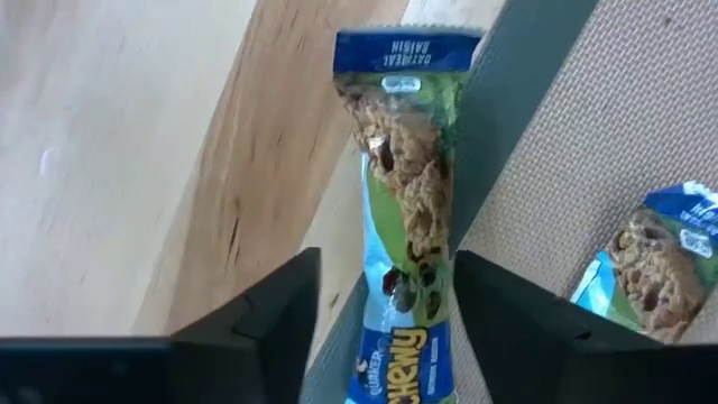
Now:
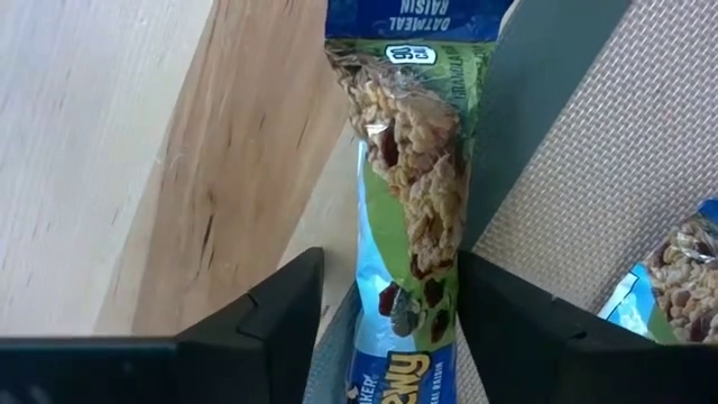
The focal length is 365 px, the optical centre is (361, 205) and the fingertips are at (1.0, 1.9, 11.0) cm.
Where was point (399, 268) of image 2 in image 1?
[398, 254]
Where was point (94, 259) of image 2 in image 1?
[138, 258]
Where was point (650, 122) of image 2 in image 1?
[602, 131]
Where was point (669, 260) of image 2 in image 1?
[624, 245]
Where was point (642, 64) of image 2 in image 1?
[591, 84]
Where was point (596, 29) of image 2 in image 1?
[549, 59]
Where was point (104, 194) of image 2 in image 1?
[151, 204]
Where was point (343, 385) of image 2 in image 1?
[354, 360]
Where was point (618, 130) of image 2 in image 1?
[576, 139]
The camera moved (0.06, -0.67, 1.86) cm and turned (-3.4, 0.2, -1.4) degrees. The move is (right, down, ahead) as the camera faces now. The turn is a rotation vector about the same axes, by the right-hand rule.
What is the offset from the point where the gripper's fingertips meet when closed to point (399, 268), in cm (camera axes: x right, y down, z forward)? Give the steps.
Match in image 1: (398, 254)
Lens distortion: small
Without the rotation = (398, 254) rotated by (3.4, -0.2, 1.4) degrees = (396, 233)
Parallax in y = 233 - 268 = -35 px
Pixels from centre = 233 - 205 = 28 px
Depth = (focal length * move down - pixels from centre * move ahead) / parallax = (365 * (-0.67) - 28 * 1.86) / (-35) = (-244.55 - 52.08) / (-35) = -296.63 / (-35) = 8.5 cm
Right of the camera = (x - centre x) * depth / focal length = (399 - 361) * 8.5 / 365 = 0.9 cm
Down from the camera = (y - centre y) * depth / focal length = (268 - 205) * 8.5 / 365 = 1.5 cm
Offset = (right, down, depth) - fingertips = (0.9, 1.5, 8.5) - (1.0, 1.9, 11.0) = (-0.1, -0.4, -2.5) cm
Between the fingers? maybe
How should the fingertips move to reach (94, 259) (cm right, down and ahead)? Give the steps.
Match in image 1: (138, 258)
Lens distortion: small
Without the rotation = (138, 258) rotated by (3.4, -0.2, 1.4) degrees = (137, 231)
Parallax in x = 137 - 94 = 43 px
Pixels from centre = 137 - 361 = -224 px
Depth = (focal length * move right - pixels from centre * move ahead) / parallax = (365 * 0.06 - (-224) * 1.86) / 43 = (21.9 - (-416.64)) / 43 = 438.54 / 43 = 10.2 cm
Right of the camera = (x - centre x) * depth / focal length = (94 - 361) * 10.2 / 365 = -7.5 cm
Down from the camera = (y - centre y) * depth / focal length = (259 - 205) * 10.2 / 365 = 1.5 cm
Offset = (right, down, depth) - fingertips = (-7.5, 1.5, 10.2) - (1.0, 1.9, 11.0) = (-8.5, -0.4, -0.8) cm
Between the fingers? no
